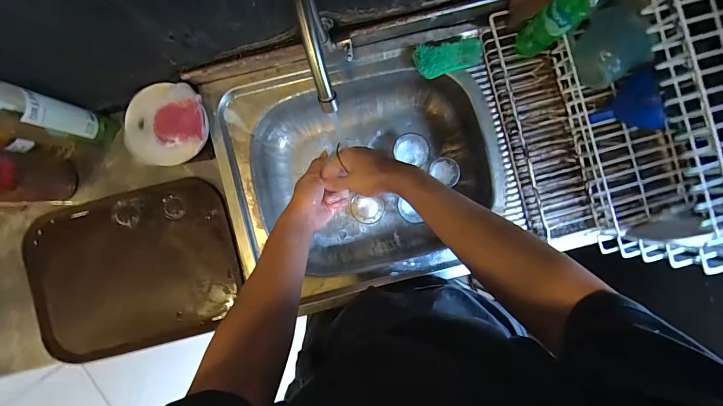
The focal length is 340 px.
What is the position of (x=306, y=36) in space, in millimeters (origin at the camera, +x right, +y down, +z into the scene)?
(-57, -173, 357)

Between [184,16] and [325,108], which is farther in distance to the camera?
[184,16]

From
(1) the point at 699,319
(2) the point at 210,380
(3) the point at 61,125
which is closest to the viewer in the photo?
(2) the point at 210,380

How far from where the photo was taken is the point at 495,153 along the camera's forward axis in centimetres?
67.8

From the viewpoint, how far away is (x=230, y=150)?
0.673 m

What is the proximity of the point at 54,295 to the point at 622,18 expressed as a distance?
1.188 m

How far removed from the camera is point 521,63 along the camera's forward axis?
0.674 m

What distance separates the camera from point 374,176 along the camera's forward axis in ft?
1.549

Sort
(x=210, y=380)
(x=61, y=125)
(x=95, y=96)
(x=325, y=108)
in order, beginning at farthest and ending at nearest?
(x=95, y=96) → (x=61, y=125) → (x=325, y=108) → (x=210, y=380)

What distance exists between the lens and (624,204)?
678mm

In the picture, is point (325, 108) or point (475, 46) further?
point (475, 46)

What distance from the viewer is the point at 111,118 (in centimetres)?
67.8

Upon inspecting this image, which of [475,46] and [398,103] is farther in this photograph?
[398,103]

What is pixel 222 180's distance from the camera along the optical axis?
66.0 centimetres

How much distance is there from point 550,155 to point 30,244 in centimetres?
102.0

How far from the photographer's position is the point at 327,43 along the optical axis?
550mm

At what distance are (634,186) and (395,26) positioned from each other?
0.543m

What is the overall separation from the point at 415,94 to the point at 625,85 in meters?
0.395

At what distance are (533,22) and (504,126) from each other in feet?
0.598

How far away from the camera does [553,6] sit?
53.6cm

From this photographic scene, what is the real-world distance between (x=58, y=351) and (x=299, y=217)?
1.782ft

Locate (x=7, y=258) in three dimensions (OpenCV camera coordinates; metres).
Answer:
(-0.693, 0.110, 0.674)

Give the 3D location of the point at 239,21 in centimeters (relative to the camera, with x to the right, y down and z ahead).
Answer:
(-18.3, -27.2, 51.6)
